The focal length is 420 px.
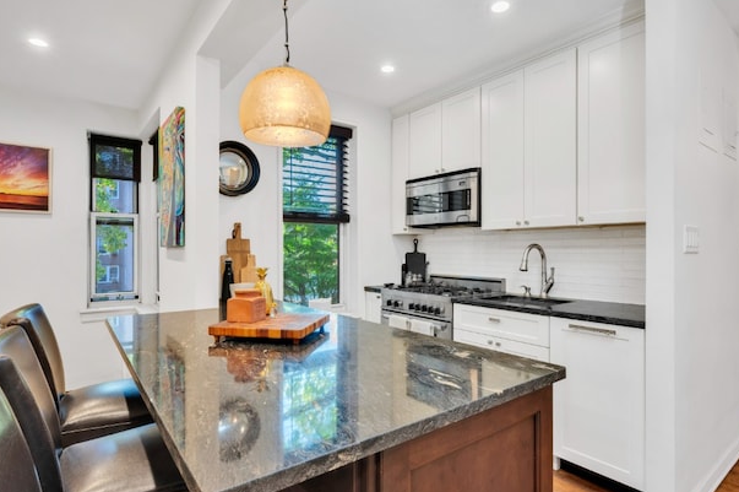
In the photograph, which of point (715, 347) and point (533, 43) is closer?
point (715, 347)

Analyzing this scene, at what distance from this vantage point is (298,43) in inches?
111

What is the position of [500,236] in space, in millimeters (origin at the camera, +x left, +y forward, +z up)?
(-1068, 3471, 79)

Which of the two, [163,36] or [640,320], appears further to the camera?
[163,36]

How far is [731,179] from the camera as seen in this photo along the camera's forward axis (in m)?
2.48

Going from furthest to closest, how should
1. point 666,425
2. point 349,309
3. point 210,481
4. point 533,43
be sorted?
1. point 349,309
2. point 533,43
3. point 666,425
4. point 210,481

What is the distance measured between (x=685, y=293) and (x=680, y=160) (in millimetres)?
601

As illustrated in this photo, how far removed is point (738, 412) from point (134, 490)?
3.25 metres

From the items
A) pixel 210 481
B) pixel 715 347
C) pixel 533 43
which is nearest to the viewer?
pixel 210 481

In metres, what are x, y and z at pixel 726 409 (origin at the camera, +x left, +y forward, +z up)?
(-2.01, 2.40, -0.92)

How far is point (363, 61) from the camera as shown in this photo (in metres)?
3.11

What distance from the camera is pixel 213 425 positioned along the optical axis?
2.63ft

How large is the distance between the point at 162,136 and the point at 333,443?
9.95ft

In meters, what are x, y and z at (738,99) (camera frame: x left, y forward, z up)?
(-2.23, 2.60, 0.88)

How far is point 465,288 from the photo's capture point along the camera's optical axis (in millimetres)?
3611

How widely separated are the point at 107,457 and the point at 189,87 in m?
2.06

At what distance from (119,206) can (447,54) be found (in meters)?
3.25

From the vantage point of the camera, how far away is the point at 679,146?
6.21 feet

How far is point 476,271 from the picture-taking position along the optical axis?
144 inches

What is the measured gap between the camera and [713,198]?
7.34 feet

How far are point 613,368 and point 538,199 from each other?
4.01 ft

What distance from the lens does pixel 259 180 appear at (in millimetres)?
3330
